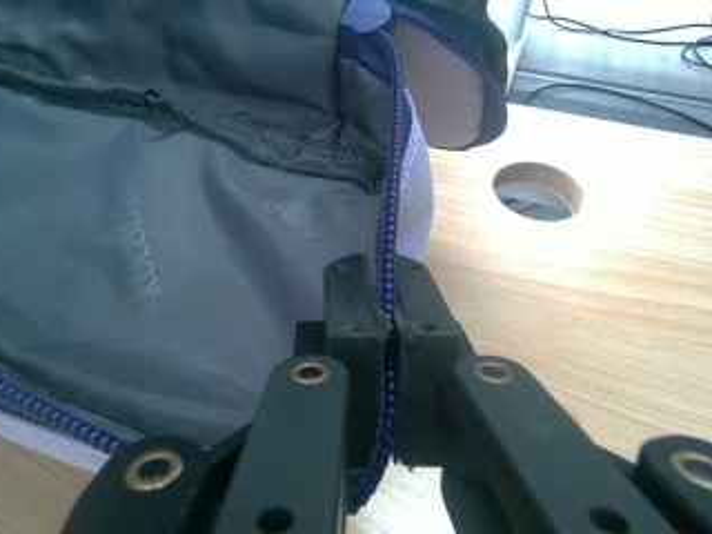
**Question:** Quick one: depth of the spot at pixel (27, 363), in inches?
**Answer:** 3.7in

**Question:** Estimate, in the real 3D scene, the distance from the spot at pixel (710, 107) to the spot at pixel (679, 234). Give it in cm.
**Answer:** 159.1cm

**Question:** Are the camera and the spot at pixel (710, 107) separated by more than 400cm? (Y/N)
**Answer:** N

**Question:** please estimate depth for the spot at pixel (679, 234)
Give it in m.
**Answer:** 0.258m

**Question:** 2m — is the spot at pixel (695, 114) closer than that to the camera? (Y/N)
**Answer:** Y

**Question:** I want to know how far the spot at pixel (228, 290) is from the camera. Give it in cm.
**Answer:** 10.6cm

